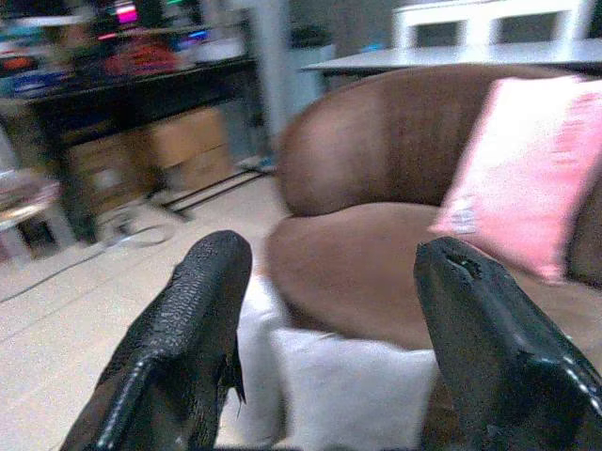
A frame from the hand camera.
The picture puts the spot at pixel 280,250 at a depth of 0.95 meters.
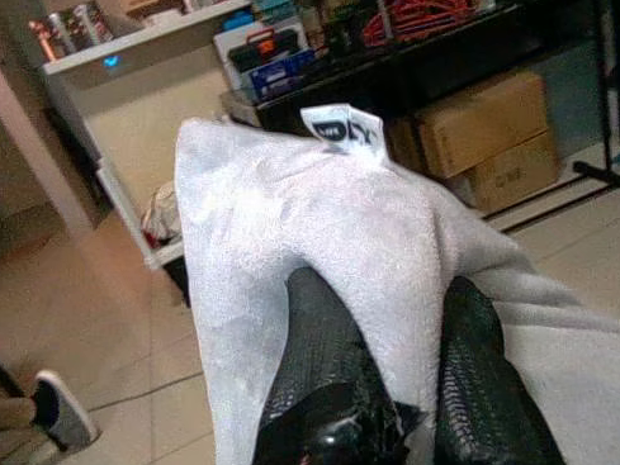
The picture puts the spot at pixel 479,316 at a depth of 0.07 meters.
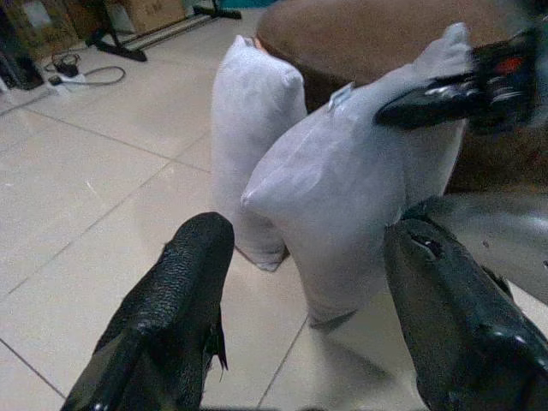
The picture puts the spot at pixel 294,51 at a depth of 0.61 meters.
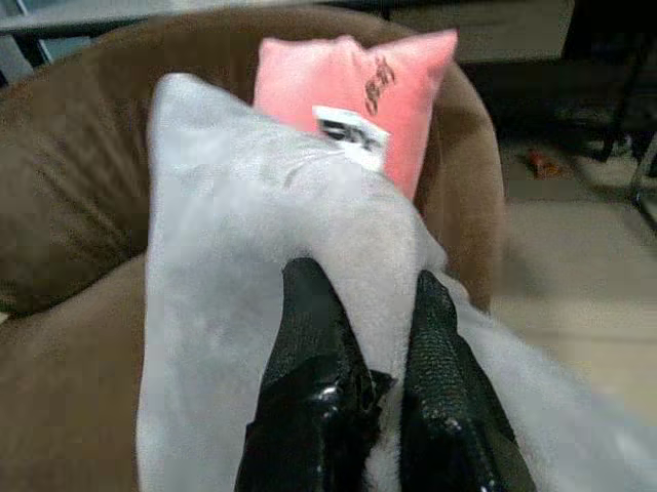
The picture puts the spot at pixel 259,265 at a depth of 0.11 meters.
